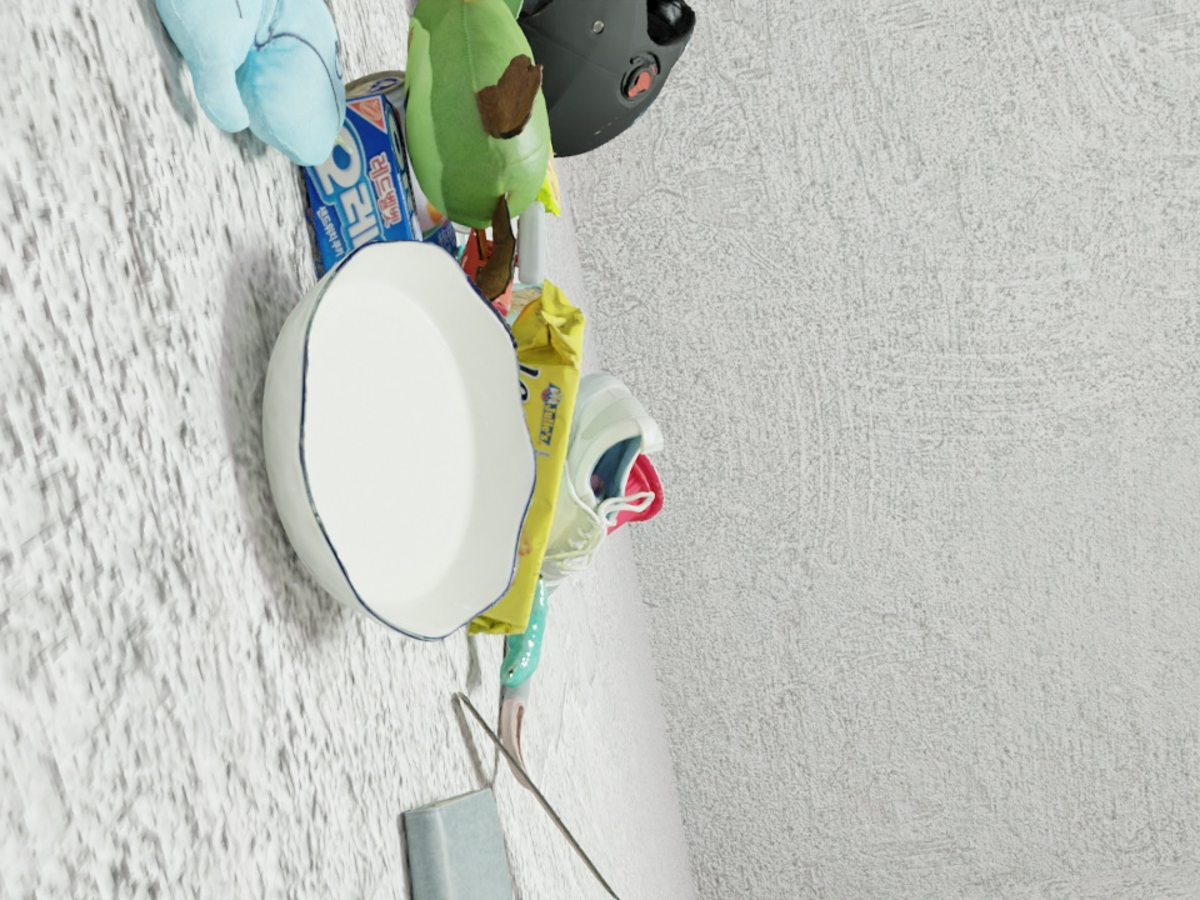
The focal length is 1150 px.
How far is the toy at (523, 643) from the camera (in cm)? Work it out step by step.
Edges: (537, 582), (517, 687)
Physical span across the line of sight ≈ 8.6 cm
Span in pixels = sqrt((537 - 517)^2 + (687 - 582)^2) = 107 px
Depth = focal length * physical span / span in pixels = 1150 * 8.6 / 107 = 92.4 cm
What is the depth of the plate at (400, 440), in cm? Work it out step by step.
Edges: (364, 245), (435, 640)
Physical span across the line of sight ≈ 21.0 cm
Span in pixels = sqrt((435 - 364)^2 + (640 - 245)^2) = 401 px
Depth = focal length * physical span / span in pixels = 1150 * 21.0 / 401 = 60.2 cm
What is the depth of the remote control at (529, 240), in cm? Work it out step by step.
Edges: (532, 204), (529, 286)
Physical span across the line of sight ≈ 5.8 cm
Span in pixels = sqrt((532 - 529)^2 + (286 - 204)^2) = 82 px
Depth = focal length * physical span / span in pixels = 1150 * 5.8 / 82 = 81.3 cm
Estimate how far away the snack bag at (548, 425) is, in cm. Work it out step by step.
Edges: (553, 286), (508, 634)
Physical span across the line of sight ≈ 26.0 cm
Span in pixels = sqrt((553 - 508)^2 + (634 - 286)^2) = 351 px
Depth = focal length * physical span / span in pixels = 1150 * 26.0 / 351 = 85.2 cm
